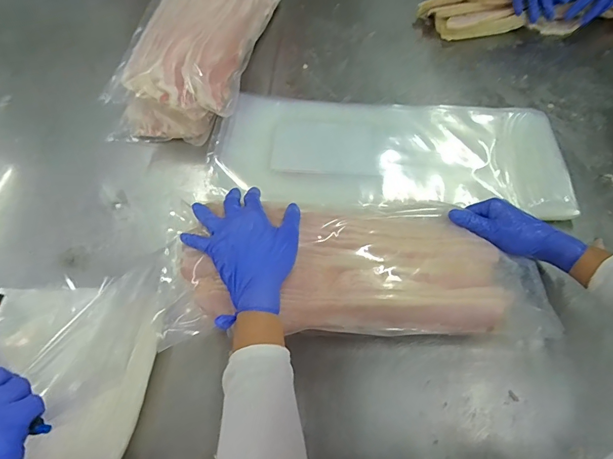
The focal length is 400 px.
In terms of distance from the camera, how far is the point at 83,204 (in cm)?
63.9

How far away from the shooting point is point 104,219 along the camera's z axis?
62.1 centimetres

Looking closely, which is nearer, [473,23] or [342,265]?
[342,265]

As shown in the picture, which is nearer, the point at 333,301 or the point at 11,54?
the point at 333,301

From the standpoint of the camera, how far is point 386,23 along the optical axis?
75.0 centimetres

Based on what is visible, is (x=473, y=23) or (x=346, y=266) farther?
(x=473, y=23)

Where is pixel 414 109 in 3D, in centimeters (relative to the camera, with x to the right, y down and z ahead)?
(17.1, -19.0, 61.7)

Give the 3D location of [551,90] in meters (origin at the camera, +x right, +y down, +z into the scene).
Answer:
(0.405, -0.229, 0.634)

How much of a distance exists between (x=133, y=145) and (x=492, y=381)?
648 mm

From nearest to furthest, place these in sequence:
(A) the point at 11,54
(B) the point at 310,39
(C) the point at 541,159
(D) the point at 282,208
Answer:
(D) the point at 282,208 → (C) the point at 541,159 → (B) the point at 310,39 → (A) the point at 11,54

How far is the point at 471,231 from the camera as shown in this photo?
1.576 feet

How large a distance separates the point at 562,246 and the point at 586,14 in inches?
19.28

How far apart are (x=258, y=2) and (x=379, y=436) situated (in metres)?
0.738

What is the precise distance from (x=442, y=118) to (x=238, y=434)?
0.522 m

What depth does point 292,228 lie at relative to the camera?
43.4cm

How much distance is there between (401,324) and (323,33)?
1.926 ft

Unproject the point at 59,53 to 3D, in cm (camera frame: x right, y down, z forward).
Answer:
(-50.5, -36.1, 83.7)

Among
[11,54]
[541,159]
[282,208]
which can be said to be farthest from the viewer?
[11,54]

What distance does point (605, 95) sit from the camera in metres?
0.611

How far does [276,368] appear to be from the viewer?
1.094 ft

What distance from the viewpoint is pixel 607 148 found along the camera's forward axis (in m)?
0.579

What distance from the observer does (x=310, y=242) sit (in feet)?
1.477

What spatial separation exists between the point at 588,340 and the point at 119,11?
1.033m
